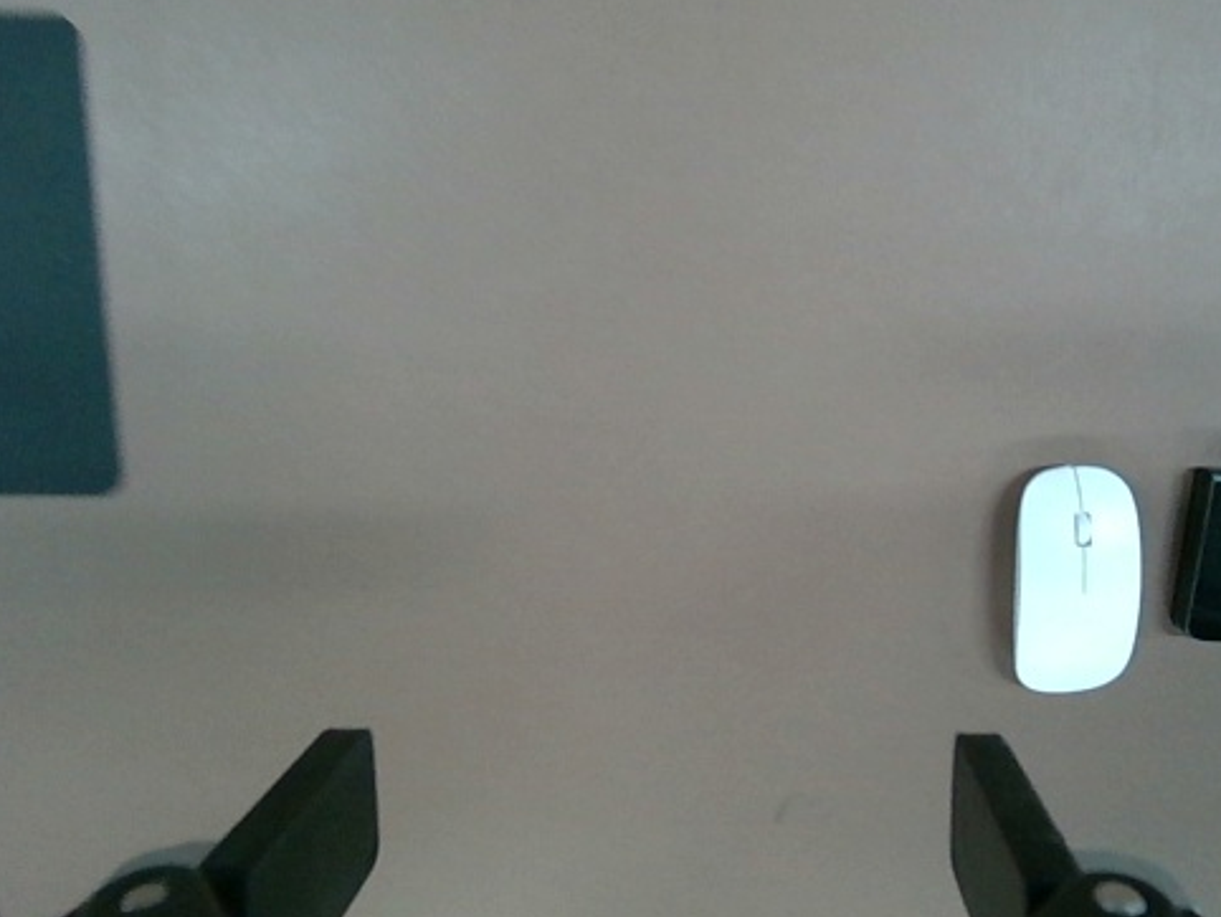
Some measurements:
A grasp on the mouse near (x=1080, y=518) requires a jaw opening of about 6 cm.
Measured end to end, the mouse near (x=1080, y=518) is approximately 11 cm.
